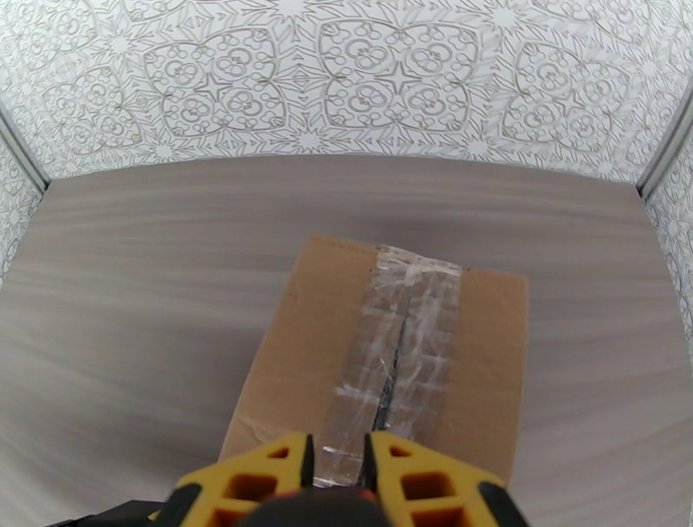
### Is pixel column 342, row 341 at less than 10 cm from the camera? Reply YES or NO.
NO

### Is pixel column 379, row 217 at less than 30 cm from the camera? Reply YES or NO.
NO

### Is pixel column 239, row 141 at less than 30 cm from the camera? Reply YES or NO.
NO

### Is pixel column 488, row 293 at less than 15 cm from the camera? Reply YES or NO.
NO

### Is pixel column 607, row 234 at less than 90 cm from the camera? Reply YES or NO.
YES

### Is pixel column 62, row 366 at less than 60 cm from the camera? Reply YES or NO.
YES

